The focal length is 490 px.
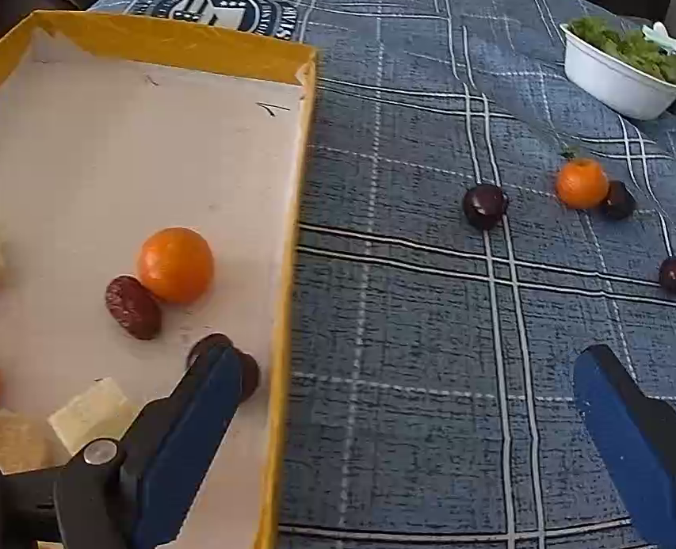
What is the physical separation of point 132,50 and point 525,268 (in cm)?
31.3

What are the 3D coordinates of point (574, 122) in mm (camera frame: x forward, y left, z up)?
(381, -208, 133)

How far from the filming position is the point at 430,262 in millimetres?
268

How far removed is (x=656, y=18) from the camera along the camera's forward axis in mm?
1252

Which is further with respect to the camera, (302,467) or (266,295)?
(266,295)

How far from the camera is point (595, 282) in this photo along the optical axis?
27.7 cm

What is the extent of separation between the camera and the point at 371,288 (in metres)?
0.251

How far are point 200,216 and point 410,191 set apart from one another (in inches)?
5.14

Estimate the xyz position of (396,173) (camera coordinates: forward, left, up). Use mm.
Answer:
(308, -37, 65)

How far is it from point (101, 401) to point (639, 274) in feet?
1.052

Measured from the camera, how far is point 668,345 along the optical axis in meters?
0.253

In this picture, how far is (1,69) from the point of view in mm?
261

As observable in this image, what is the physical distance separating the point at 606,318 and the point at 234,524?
231 millimetres

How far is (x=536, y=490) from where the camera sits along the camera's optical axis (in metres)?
0.193

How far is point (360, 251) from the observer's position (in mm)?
264

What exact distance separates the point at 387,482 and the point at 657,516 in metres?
0.140

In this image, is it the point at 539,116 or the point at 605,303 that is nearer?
the point at 605,303

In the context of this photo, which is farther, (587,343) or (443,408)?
(587,343)

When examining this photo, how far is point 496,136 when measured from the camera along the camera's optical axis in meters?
0.349

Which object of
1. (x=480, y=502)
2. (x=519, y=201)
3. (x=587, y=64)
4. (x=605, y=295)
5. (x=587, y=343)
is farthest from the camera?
(x=587, y=64)

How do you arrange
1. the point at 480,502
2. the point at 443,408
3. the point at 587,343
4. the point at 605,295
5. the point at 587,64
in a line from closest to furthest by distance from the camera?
the point at 480,502, the point at 443,408, the point at 587,343, the point at 605,295, the point at 587,64

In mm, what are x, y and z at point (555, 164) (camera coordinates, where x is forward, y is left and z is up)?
(336, -164, 82)

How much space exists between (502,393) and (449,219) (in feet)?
0.377
